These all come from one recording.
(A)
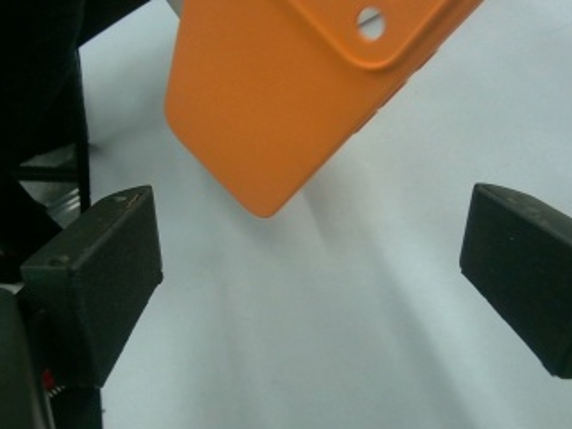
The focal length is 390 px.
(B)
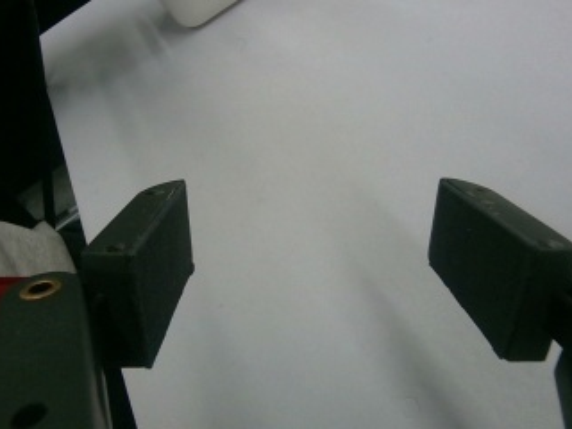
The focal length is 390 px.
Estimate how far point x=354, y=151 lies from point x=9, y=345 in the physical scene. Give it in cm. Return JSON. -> {"result_cm": 18.0}
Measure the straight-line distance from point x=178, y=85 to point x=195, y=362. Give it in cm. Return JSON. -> {"result_cm": 22.2}
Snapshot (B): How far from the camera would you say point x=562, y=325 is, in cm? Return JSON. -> {"result_cm": 7.0}
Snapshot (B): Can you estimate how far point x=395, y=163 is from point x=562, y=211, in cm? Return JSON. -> {"result_cm": 7.3}
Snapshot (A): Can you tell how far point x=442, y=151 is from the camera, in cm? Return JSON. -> {"result_cm": 21.9}
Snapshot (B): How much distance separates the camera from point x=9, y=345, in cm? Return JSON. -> {"result_cm": 5.8}
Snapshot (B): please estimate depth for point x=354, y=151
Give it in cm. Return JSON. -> {"result_cm": 21.0}
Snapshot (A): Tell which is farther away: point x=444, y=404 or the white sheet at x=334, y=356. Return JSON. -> {"result": "white sheet at x=334, y=356"}
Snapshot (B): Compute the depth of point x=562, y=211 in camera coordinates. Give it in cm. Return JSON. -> {"result_cm": 15.6}
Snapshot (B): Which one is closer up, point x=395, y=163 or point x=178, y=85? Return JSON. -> {"result": "point x=395, y=163"}
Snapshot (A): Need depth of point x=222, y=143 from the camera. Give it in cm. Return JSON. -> {"result_cm": 17.0}
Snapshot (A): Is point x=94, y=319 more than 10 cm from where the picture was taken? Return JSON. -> {"result": false}
